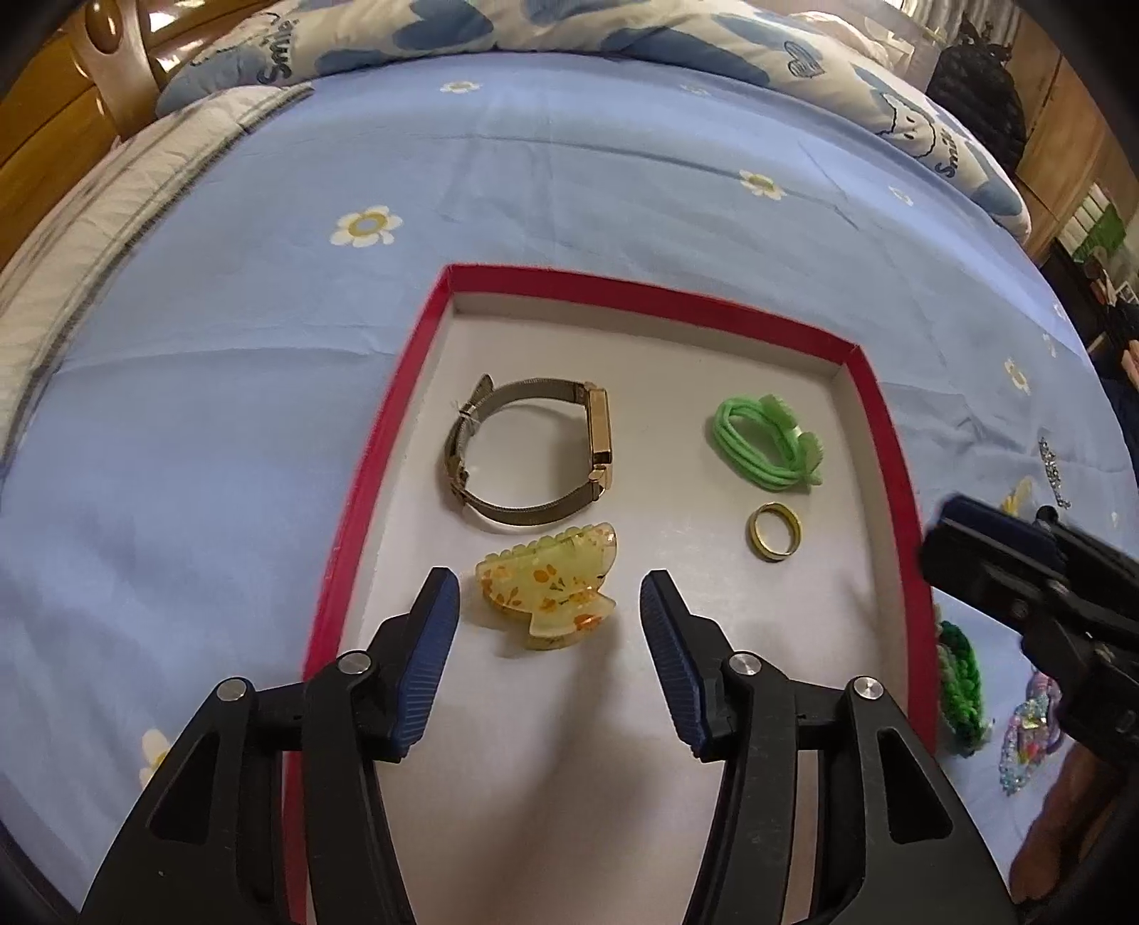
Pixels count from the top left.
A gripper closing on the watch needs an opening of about 0.059 m.
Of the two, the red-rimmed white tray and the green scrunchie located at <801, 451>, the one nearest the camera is the red-rimmed white tray.
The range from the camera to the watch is 0.166 m.
